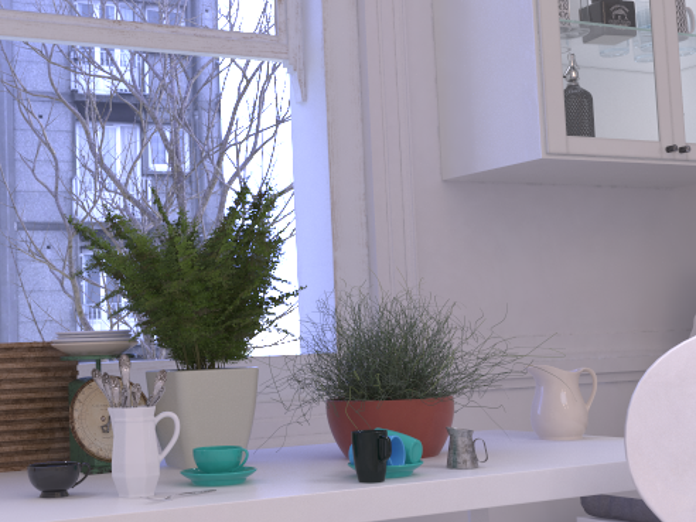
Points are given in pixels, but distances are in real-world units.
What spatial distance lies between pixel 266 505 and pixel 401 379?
2.09 feet

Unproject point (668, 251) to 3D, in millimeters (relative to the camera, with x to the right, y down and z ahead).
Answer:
(910, -30, 3656)

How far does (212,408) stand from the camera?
2.21 m

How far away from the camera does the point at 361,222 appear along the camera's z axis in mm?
3148

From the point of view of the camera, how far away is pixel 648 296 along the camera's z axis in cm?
360

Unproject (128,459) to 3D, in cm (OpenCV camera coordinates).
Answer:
(-32, 29, 181)

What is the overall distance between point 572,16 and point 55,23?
121cm

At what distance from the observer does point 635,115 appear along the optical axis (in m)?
3.08

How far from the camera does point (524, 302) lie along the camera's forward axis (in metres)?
3.36

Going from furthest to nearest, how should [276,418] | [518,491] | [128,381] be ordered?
[276,418], [518,491], [128,381]

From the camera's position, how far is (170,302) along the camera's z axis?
2186 mm

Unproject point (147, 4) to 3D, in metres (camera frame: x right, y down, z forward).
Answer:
(-0.49, -0.62, 3.00)

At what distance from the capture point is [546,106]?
293cm

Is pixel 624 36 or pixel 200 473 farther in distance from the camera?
pixel 624 36

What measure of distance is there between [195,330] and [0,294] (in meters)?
4.03

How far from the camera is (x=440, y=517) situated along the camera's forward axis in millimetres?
3163

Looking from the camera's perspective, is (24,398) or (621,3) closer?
(24,398)

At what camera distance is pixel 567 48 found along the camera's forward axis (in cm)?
298

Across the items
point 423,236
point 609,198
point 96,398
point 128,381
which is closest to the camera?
point 128,381

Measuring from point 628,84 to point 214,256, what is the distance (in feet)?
4.42

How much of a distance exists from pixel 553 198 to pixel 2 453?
1746 millimetres

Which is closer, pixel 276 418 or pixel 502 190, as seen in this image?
pixel 276 418

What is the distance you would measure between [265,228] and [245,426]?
356 millimetres
